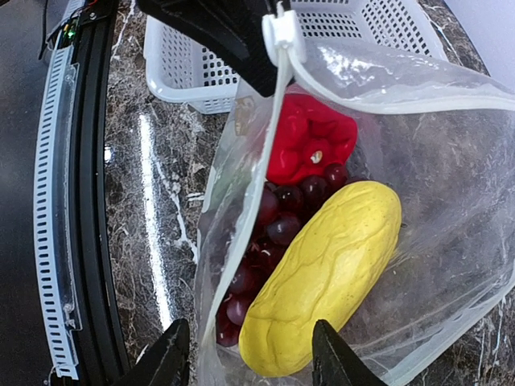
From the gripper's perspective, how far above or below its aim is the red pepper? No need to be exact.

Up by 44 millimeters.

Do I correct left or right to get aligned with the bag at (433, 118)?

Right.

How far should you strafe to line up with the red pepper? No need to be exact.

Right by 43 millimeters.

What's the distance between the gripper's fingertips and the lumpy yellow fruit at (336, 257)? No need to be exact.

48 millimeters.

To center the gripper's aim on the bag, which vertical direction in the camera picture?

Up.

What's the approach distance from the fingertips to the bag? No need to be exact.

301 millimeters.

